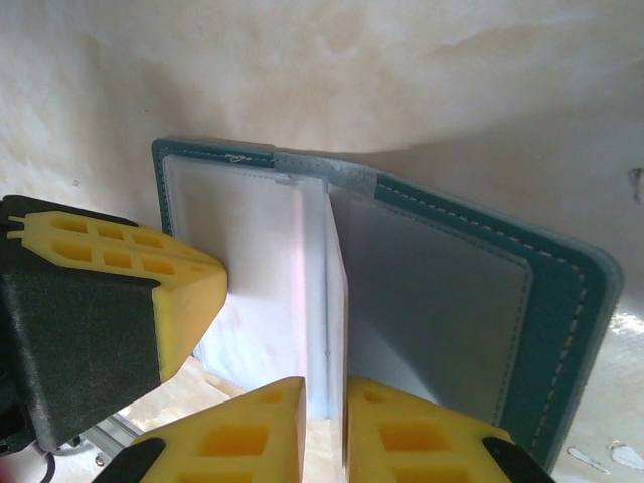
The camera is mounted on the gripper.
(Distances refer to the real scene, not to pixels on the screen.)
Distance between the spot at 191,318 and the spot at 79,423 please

Approximately 42 mm.

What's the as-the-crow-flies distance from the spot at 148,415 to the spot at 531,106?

Approximately 273 mm.

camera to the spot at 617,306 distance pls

Approximately 93 mm.

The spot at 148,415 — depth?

Approximately 257 mm.

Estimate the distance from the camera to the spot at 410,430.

Approximately 71 mm.

